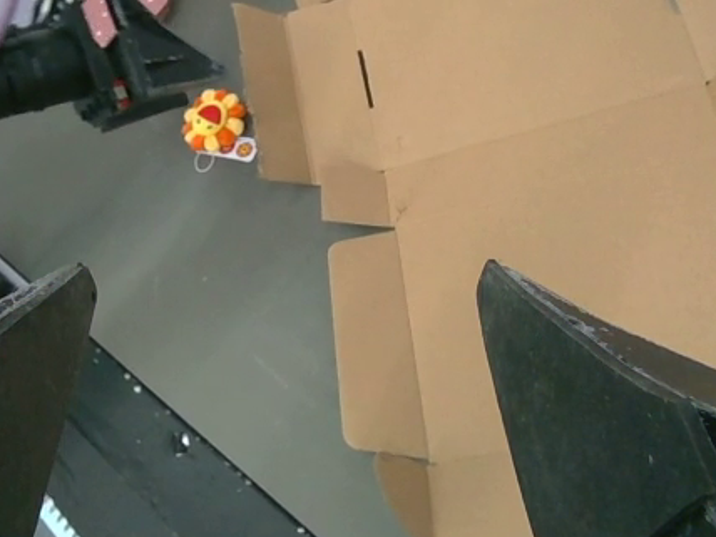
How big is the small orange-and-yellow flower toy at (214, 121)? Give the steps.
Real size ≈ 6.6 cm
Opposite edges: (210, 153), (218, 91)
Size in pixels = sqrt((218 - 210)^2 + (153 - 91)^2) = 63 px
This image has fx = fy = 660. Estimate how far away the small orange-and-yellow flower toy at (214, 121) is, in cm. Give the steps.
Distance = focal length * real size / size in pixels = 660 * 6.6 / 63 = 69.1 cm
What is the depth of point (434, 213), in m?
0.537
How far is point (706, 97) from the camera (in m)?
0.498
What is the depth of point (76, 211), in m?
0.692
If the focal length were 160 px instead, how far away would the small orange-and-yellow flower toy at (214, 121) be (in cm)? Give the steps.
Distance = focal length * real size / size in pixels = 160 * 6.6 / 63 = 16.8 cm
